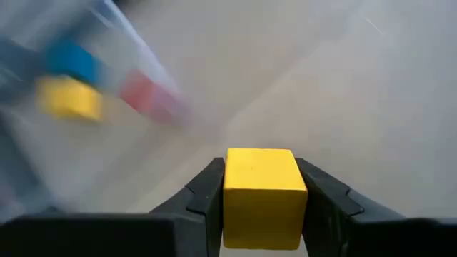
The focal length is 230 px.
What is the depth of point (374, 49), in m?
0.212
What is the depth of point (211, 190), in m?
0.073
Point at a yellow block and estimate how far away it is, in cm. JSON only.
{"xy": [262, 194], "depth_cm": 7.6}
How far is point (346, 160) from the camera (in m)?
0.206
